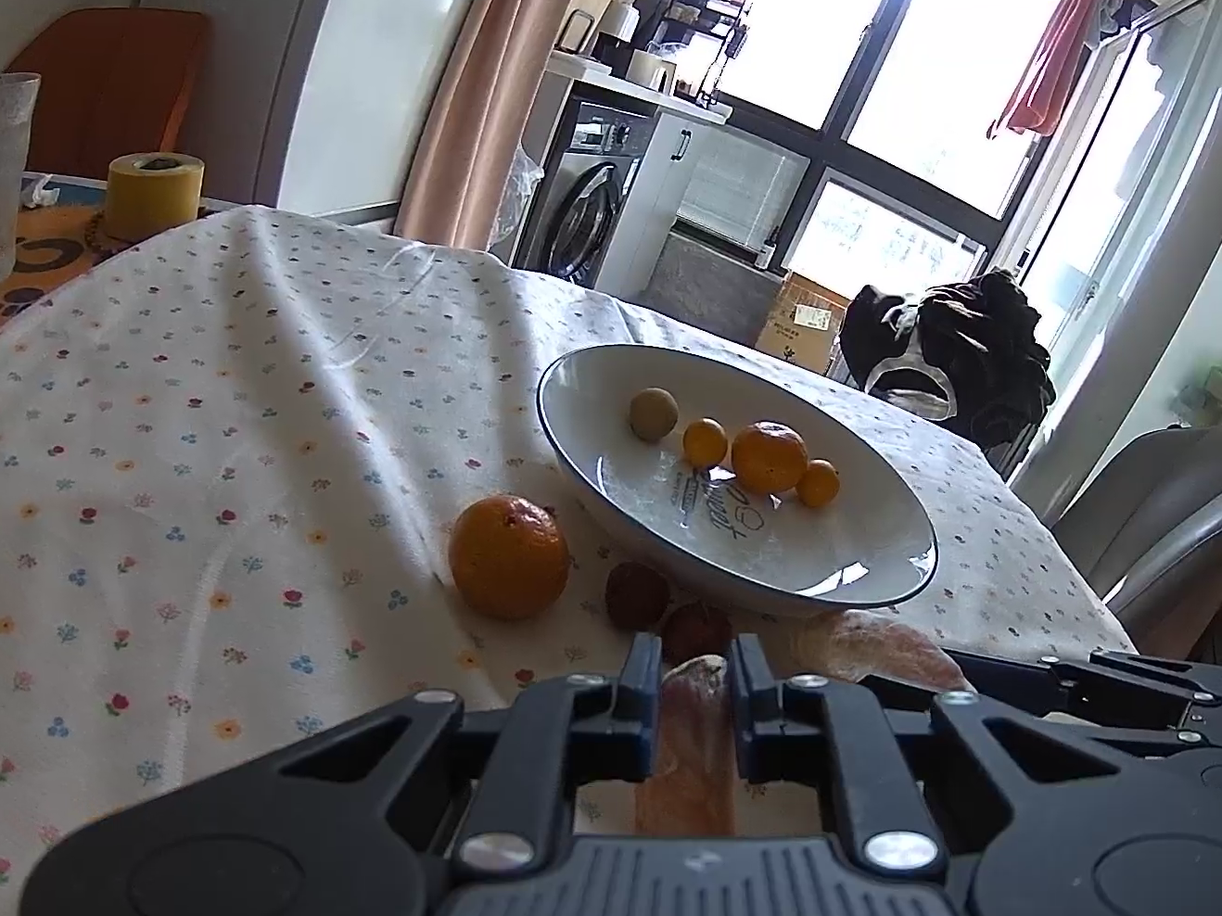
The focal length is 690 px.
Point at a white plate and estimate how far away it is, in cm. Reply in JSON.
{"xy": [755, 552], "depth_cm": 32.6}
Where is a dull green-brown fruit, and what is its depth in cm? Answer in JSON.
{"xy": [652, 409], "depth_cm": 36.3}
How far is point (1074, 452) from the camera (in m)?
1.282
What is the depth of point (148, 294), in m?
0.288
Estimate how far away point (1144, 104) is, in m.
1.629
